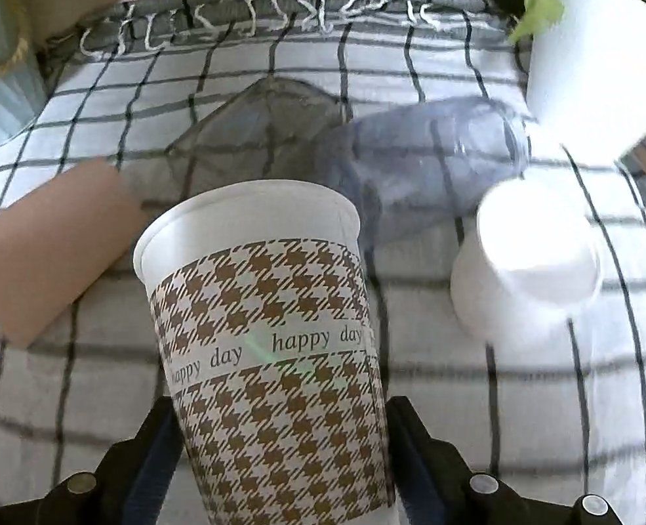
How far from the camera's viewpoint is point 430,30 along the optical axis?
34.8 cm

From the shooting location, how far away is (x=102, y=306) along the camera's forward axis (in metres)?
0.209

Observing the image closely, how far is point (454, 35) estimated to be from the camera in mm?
348

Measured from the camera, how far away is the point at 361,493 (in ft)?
0.264

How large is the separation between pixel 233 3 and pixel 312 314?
0.374 metres

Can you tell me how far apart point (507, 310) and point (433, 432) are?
2.68 inches

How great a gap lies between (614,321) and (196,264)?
0.813ft

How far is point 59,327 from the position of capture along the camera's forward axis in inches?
7.92

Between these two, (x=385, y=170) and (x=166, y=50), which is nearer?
(x=385, y=170)

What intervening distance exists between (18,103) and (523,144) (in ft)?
1.373

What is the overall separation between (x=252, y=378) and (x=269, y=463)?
0.75 inches

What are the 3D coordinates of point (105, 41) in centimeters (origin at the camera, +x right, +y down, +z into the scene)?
(-22.4, -24.7, 34.4)

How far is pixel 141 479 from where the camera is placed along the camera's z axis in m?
0.069

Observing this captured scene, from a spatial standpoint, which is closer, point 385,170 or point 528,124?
point 385,170

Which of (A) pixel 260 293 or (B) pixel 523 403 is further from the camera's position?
(B) pixel 523 403

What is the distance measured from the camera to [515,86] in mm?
320

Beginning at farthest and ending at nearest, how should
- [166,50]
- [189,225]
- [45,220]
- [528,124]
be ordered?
[166,50], [528,124], [45,220], [189,225]

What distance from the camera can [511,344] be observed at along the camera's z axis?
195 millimetres

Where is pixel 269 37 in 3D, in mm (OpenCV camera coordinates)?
(-46, -219, 347)

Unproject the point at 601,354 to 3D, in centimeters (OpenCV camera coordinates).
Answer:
(16.9, 5.0, 19.6)

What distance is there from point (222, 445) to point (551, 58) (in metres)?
0.322

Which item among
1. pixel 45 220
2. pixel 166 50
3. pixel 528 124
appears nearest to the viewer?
pixel 45 220

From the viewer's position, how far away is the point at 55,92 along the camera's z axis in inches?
13.07
